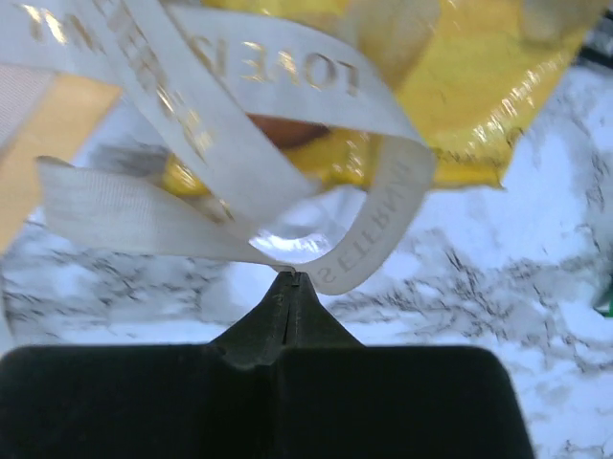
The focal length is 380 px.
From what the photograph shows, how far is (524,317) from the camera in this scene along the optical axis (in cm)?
25.4

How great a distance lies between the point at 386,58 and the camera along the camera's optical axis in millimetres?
135

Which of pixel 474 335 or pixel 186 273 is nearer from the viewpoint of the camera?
pixel 186 273

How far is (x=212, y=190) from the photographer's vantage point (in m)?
0.144

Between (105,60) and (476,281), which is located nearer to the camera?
(105,60)

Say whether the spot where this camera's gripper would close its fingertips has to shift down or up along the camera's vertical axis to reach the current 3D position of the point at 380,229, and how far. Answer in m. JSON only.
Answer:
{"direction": "up", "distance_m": 0.021}

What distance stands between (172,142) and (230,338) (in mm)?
82

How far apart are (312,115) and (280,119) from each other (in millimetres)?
12

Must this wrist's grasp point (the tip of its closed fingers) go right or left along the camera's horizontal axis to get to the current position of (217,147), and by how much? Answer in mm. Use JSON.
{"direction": "left", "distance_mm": 27}

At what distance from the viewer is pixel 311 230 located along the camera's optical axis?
0.615ft

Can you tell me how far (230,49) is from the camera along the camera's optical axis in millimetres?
119

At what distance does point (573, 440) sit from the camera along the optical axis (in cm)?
33.3

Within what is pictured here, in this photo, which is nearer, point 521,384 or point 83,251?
point 83,251

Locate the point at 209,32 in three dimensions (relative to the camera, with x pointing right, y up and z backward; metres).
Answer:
(-0.032, 0.063, -0.118)

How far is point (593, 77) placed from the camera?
0.197 m

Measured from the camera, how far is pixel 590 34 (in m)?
0.183

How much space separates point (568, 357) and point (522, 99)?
221mm

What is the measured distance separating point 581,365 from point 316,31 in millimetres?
324

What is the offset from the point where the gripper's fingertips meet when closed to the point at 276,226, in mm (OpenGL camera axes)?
(-10, 22, -33)

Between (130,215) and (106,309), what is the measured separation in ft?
0.192

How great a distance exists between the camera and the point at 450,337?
24.2 centimetres

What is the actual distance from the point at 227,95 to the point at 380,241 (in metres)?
0.092

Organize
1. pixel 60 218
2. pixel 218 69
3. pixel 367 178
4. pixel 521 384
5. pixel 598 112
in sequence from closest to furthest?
pixel 218 69, pixel 60 218, pixel 367 178, pixel 598 112, pixel 521 384

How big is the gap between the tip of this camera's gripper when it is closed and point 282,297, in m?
0.037

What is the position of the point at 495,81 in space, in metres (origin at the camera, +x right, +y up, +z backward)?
(0.078, 0.063, -0.155)

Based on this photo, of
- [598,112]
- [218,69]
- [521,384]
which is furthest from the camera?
[521,384]

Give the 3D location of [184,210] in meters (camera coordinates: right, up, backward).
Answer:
(-0.049, 0.008, -0.149)
